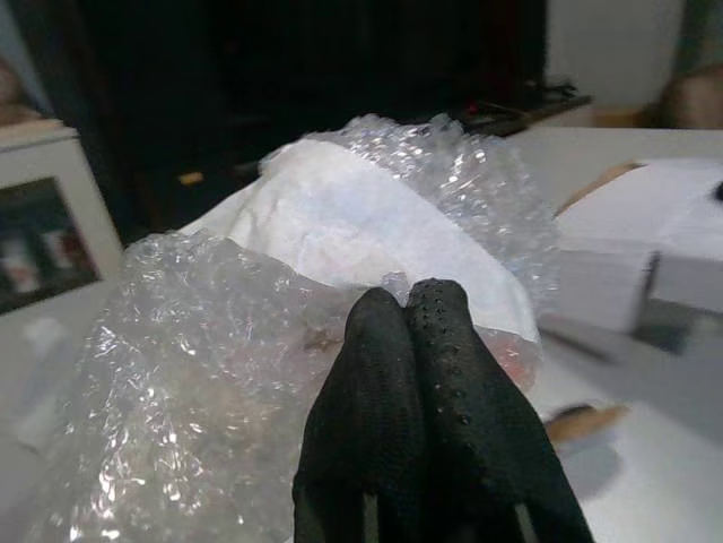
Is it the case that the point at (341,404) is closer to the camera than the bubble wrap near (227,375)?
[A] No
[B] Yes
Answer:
[B] Yes
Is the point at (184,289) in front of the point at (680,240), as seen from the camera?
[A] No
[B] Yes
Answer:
[B] Yes
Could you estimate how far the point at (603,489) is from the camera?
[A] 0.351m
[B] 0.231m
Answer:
[B] 0.231m
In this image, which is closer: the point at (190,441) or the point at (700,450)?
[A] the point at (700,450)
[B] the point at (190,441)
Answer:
[B] the point at (190,441)
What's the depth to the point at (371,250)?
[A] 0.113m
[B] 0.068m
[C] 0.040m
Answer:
[A] 0.113m
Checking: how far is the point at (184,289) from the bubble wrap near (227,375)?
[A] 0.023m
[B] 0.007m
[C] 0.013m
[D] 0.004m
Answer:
[A] 0.023m
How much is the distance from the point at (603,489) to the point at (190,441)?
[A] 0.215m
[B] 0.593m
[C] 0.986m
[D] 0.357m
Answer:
[A] 0.215m
